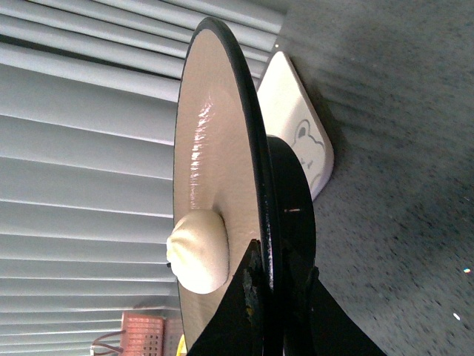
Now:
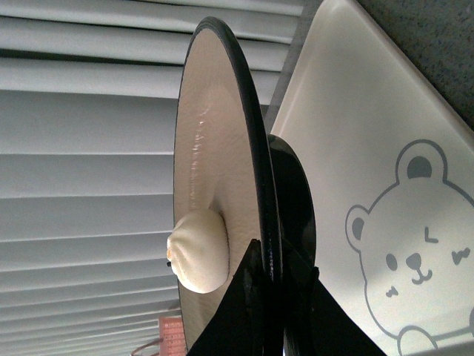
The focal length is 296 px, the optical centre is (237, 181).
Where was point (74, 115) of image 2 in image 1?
[115, 99]
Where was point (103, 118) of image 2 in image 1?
[134, 105]
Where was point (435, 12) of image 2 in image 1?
[324, 60]
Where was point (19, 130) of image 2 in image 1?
[76, 102]
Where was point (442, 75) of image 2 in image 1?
[324, 85]
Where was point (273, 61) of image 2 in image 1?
[255, 85]
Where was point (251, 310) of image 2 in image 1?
on the gripper
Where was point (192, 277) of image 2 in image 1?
moved
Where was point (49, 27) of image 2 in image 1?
[123, 40]
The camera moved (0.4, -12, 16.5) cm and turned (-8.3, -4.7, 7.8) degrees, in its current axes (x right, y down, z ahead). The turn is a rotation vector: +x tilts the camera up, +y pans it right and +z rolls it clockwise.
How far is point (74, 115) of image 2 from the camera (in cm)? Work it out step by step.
Same point in image 1: (115, 99)
Lens distortion: small
Corrected for the turn = (115, 99) rotated by (8.3, 4.7, -7.8) degrees = (125, 71)
Disparity in x = 125 - 74 = 51 px
Pixels from centre = 125 - 237 = -112 px
Depth = (focal length * move right - pixels from centre * move ahead) / disparity = (296 * 0.4 - (-112) * 16.5) / 51 = (118.4 - (-1848)) / 51 = 1966.4 / 51 = 38.6 cm
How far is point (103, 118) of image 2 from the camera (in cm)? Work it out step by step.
Same point in image 1: (134, 105)
Lens distortion: small
Corrected for the turn = (134, 105) rotated by (8.3, 4.7, -7.8) degrees = (144, 74)
Disparity in y = 74 - 118 = -44 px
Pixels from centre = 74 - 181 = -107 px
Depth = (focal length * move down - pixels from centre * move ahead) / disparity = (296 * (-12) - (-107) * 16.5) / (-44) = (-3552 - (-1765.5)) / (-44) = -1786.5 / (-44) = 40.6 cm
